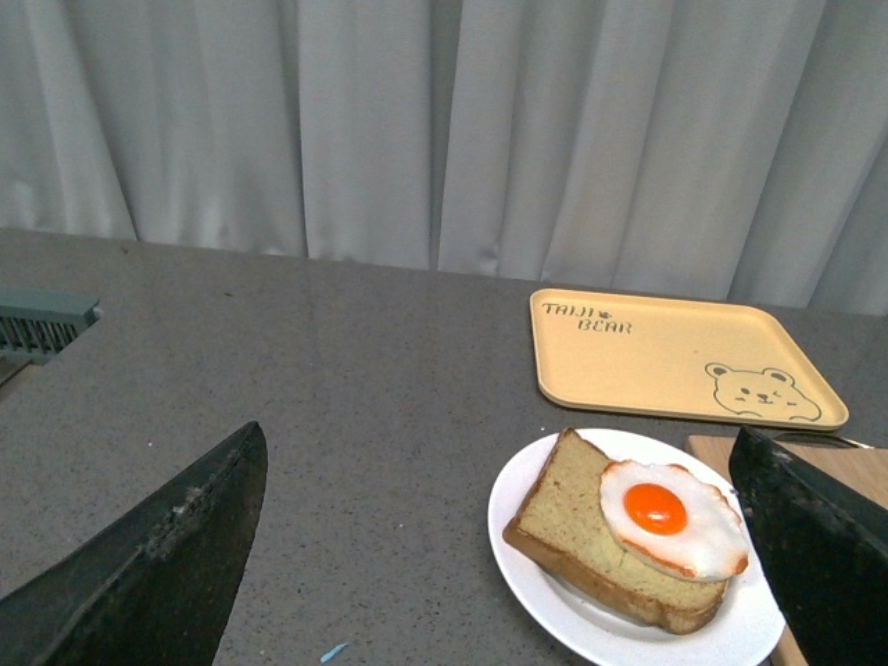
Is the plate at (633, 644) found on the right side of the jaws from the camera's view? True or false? True.
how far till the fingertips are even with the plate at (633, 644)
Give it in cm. Roughly 11.1 cm ahead of the tips.
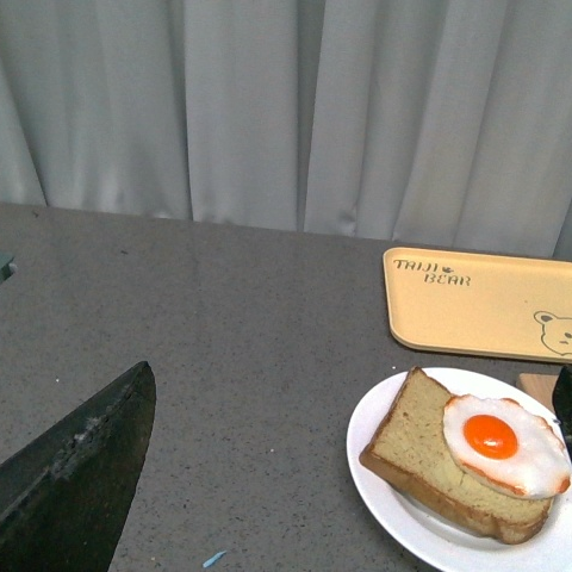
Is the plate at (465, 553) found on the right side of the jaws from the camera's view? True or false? True.
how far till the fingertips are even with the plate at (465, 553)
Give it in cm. Roughly 11.1 cm ahead of the tips.
